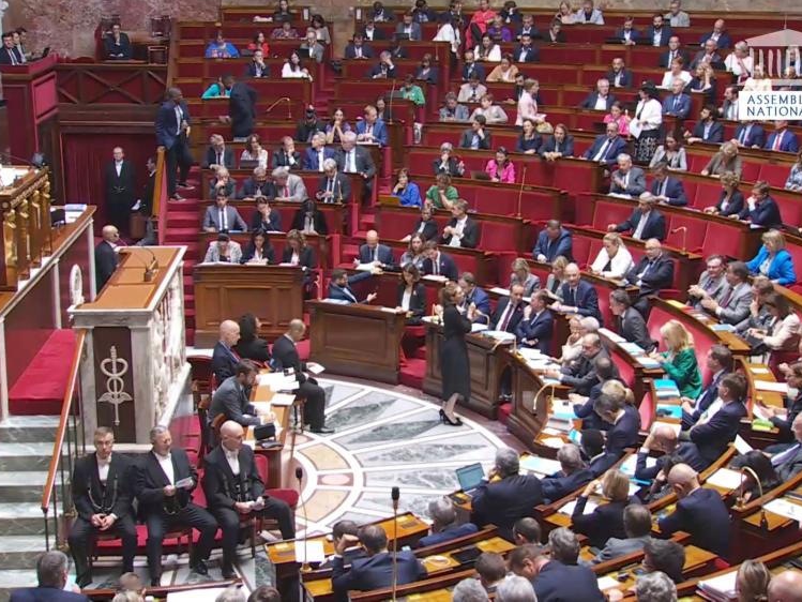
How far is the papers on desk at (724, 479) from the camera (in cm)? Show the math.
Edges: (710, 475), (741, 483)
True span ≈ 18.1 cm
Span in pixels = √((741 - 710)² + (483 - 475)²) = 32 px
Focal length ≈ 1270 px
Distance from the camera = focal length · true span / span in pixels = 1270 · 18.1 / 32 = 718.3 cm
